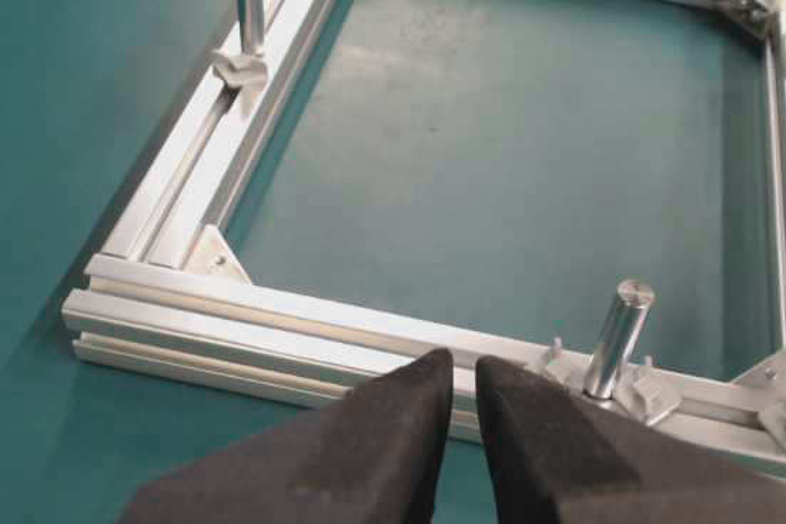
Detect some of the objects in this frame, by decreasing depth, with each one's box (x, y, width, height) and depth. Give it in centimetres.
- white plastic clip: [213, 50, 55, 40]; 41.2 cm
- white plastic clip: [525, 337, 57, 53]; 33.6 cm
- white plastic clip: [612, 357, 70, 68]; 32.6 cm
- silver metal rod: [583, 280, 72, 120]; 29.7 cm

